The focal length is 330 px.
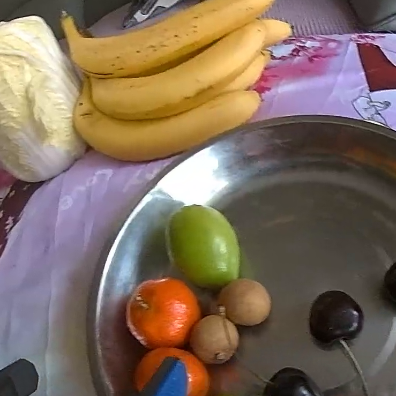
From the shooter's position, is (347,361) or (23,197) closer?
(347,361)

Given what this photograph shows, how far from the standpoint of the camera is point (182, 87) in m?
0.256

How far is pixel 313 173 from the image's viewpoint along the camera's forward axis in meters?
0.215

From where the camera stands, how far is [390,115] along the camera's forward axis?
0.782ft

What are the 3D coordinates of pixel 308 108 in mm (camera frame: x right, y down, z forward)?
(91, -82, 272)

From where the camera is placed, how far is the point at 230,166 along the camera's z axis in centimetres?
22.6

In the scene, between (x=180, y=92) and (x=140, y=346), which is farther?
(x=180, y=92)

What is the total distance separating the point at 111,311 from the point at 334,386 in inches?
5.13

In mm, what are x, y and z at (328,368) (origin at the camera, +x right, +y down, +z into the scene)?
(63, 85, 139)

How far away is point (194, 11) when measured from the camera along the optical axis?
24.5 centimetres

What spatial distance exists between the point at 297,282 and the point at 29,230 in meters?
0.255

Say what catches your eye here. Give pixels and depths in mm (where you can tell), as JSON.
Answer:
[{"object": "cabbage", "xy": [18, 96]}, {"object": "bananas", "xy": [169, 80], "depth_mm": 258}]

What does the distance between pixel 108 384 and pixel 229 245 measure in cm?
10.0

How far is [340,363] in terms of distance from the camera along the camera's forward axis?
0.139m

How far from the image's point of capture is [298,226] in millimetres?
198

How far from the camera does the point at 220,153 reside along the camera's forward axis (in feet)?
0.734

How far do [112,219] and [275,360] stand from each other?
6.55 inches
